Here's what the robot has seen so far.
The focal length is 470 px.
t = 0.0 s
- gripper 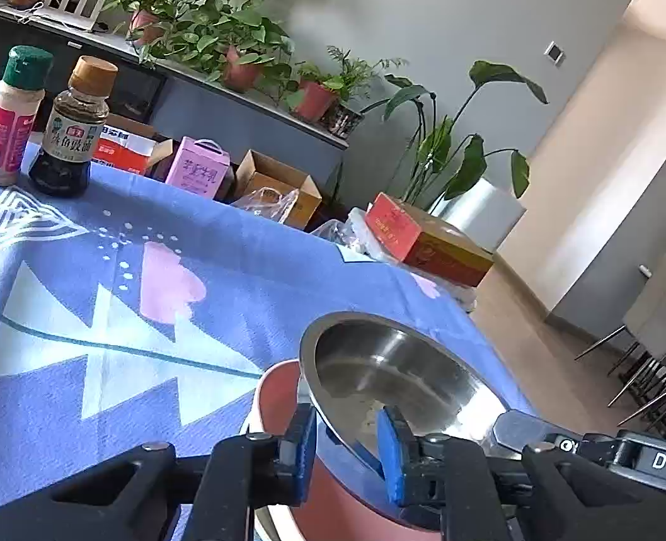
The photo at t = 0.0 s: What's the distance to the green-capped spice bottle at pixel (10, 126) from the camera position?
0.241 m

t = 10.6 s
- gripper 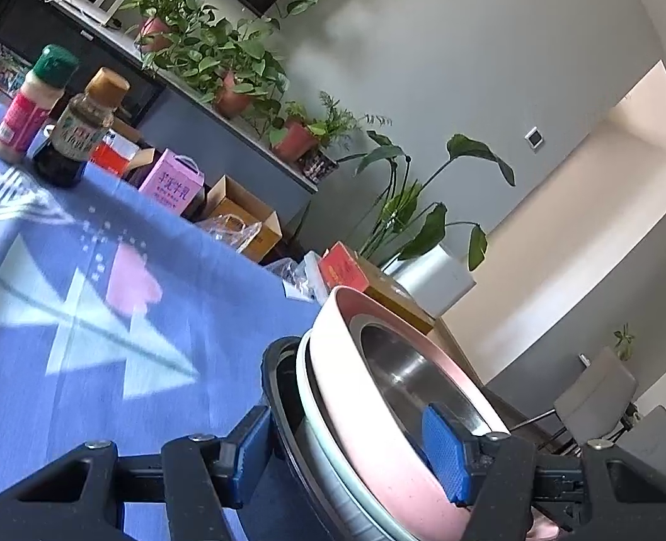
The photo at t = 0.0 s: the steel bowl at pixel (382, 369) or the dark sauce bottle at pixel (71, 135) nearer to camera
The steel bowl

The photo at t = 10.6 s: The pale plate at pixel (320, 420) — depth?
0.126 m

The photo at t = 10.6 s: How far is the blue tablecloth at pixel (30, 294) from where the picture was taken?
0.230 m

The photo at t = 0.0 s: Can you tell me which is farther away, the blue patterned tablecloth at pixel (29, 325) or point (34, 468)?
The blue patterned tablecloth at pixel (29, 325)

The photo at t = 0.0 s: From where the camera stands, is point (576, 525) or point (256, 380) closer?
Point (576, 525)

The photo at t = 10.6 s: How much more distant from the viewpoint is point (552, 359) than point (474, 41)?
1.126 m

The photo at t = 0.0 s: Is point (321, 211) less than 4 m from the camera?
Yes

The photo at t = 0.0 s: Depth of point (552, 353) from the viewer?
2.277 m

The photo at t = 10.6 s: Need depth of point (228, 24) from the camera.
1.363 m

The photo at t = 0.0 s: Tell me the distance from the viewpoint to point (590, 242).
2.514 m

